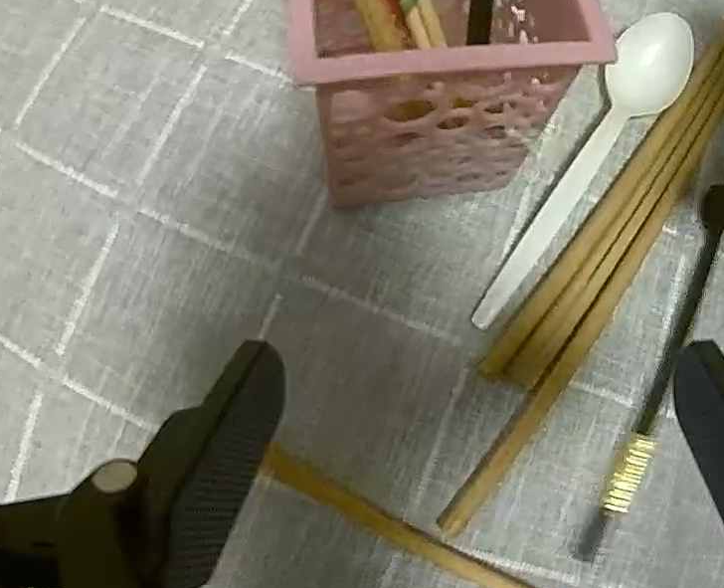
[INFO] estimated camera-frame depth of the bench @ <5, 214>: 22.1 centimeters
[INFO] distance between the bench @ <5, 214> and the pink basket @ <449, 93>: 18.8 centimeters
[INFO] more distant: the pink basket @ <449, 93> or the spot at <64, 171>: the spot at <64, 171>
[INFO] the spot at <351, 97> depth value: 14.1 centimeters
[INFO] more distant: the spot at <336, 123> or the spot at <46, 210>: the spot at <46, 210>
